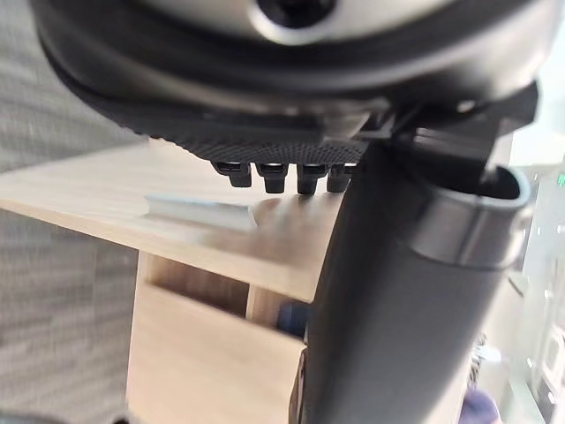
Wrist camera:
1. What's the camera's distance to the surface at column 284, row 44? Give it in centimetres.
approximately 3.9 cm
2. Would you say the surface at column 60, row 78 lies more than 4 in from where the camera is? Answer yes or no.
no
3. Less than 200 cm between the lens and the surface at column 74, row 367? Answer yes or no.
yes
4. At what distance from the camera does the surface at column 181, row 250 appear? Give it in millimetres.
approximately 121 mm
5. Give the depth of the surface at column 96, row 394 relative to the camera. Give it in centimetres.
approximately 79.1 cm
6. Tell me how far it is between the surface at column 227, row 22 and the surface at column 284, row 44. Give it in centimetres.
approximately 0.9 cm
